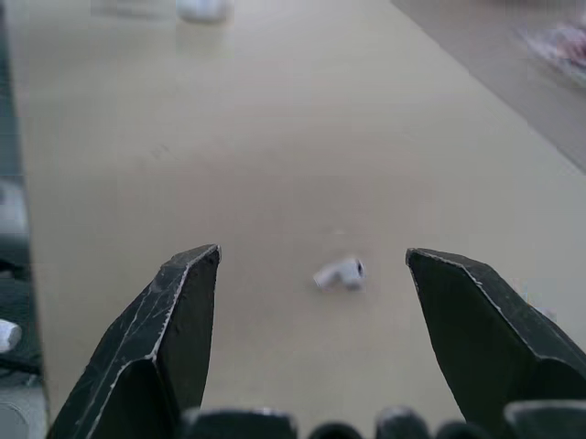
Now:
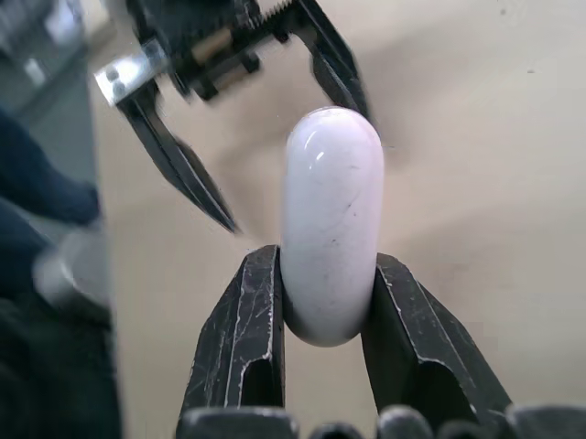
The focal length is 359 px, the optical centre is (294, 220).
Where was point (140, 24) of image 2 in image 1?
out of view
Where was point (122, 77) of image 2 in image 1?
out of view
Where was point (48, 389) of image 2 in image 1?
out of view
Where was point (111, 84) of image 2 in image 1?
out of view
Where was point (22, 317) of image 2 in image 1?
out of view
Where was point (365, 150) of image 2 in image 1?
out of view
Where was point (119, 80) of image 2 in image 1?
out of view
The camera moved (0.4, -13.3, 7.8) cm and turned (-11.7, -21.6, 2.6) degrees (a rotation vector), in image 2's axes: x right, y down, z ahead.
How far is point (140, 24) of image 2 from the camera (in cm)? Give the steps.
Same point in image 1: out of view, so can't triangulate
Estimated depth ≈ 14.9 cm
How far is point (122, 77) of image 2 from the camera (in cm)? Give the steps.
Same point in image 1: out of view, so can't triangulate
Estimated depth ≈ 15.3 cm
